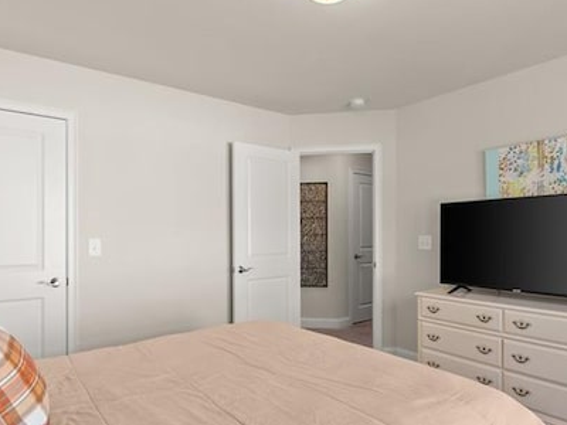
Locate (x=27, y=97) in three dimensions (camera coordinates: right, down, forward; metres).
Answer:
(-1.66, -0.74, 2.74)

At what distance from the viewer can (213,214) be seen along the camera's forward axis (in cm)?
359

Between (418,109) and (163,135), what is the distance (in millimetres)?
2224

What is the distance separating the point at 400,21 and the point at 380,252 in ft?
6.99

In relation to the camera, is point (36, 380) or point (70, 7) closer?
point (36, 380)

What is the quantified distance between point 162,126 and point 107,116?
1.38 feet

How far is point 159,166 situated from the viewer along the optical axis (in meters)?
3.29

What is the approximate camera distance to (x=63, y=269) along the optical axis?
2793 millimetres

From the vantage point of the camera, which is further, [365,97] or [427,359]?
[365,97]

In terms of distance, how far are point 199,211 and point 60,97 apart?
4.22 ft

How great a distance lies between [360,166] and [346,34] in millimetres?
3159

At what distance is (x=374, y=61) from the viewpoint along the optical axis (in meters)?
2.89

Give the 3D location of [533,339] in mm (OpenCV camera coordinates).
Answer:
(1496, 762, 2457)

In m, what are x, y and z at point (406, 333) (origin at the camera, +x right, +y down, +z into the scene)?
(1.13, 1.12, 3.78)

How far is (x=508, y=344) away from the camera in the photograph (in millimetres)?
2562

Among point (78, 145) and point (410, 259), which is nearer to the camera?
point (78, 145)

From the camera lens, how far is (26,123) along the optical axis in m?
2.72

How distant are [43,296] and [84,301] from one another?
0.26 m

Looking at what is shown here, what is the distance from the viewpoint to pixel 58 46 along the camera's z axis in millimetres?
2619

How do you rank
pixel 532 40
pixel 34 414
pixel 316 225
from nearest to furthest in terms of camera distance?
1. pixel 34 414
2. pixel 532 40
3. pixel 316 225

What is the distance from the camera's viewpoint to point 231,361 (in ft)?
5.56

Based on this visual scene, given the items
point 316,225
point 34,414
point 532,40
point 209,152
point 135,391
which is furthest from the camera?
point 316,225

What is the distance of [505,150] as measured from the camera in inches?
123
